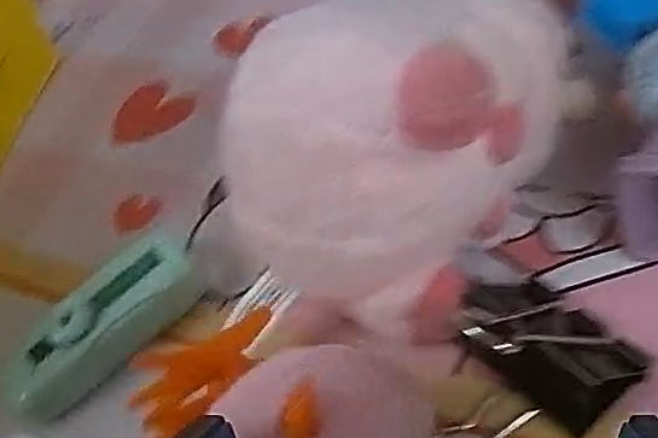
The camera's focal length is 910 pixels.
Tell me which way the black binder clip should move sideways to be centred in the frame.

left

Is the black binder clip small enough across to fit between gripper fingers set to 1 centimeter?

no

